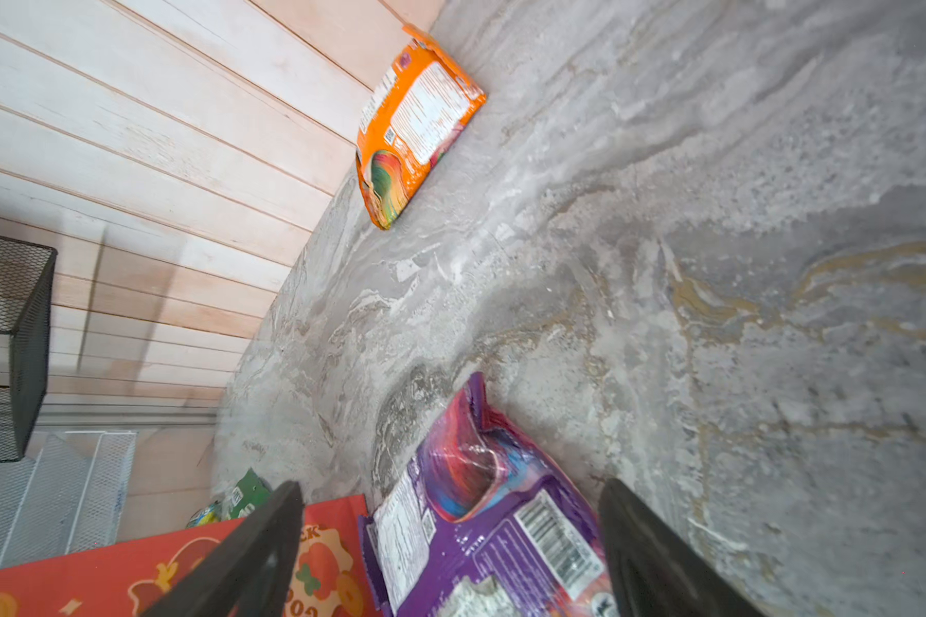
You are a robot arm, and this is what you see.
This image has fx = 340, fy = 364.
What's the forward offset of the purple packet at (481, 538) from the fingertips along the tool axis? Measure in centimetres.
3.9
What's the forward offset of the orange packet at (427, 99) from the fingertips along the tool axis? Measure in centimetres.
26.9
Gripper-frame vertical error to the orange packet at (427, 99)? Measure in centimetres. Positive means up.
10.0
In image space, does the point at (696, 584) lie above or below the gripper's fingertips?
below
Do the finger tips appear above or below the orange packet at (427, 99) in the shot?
below
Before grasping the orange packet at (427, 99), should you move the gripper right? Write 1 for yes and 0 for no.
0
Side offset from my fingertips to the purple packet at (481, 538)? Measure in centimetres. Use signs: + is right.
1.7
